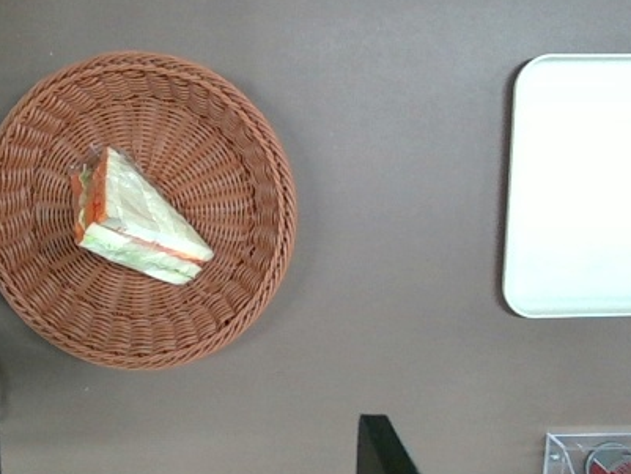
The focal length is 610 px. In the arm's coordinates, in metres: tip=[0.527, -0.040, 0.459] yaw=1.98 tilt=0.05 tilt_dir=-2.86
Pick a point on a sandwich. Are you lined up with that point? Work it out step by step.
Sandwich: at (136, 219)
Spot straight below the gripper: (211, 228)
Error right in the picture: about -0.061 m
Error up in the picture: about 0.019 m
Picture right, in the arm's axes = (cos(yaw), sin(yaw)) = (cos(1.98), sin(1.98)) = (-0.398, 0.917)
Picture up, in the arm's axes = (-sin(yaw), cos(yaw)) = (-0.917, -0.398)
Move = error right * picture right + error up * picture up = -0.061 * (-0.398, 0.917) + 0.019 * (-0.917, -0.398) = (0.007, -0.063) m
Goal = tip + move = (0.527, -0.040) + (0.007, -0.063) = (0.534, -0.103) m
Distance to move = sqrt(0.007^2 + (-0.063)^2) = 0.063 m
Lined up (within 0.02 m)? 0.063 >= 0.02, so no
